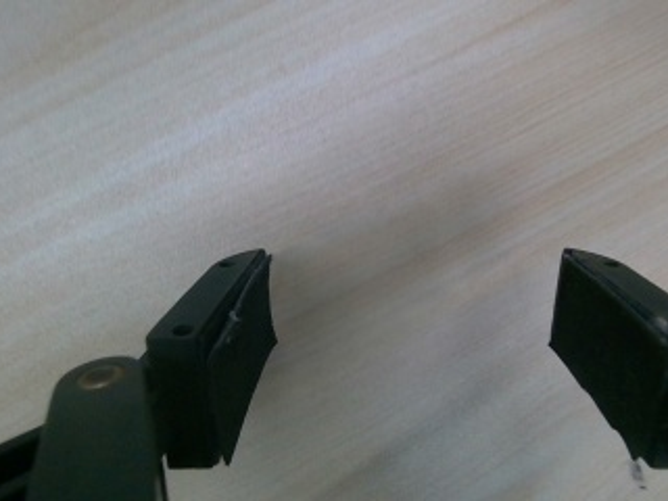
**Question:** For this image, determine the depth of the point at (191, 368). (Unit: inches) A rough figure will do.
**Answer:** Estimated at 3 inches.

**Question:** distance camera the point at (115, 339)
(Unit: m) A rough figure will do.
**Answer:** I'd estimate 0.11 meters.

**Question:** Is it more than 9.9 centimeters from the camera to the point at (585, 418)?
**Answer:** Yes.

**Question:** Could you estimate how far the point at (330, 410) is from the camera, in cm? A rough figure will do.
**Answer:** 12 centimeters, roughly.

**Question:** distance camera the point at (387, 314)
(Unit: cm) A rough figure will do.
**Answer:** Approximately 12 centimeters.

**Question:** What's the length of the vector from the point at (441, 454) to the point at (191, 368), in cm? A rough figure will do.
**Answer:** Somewhere around 9 centimeters.

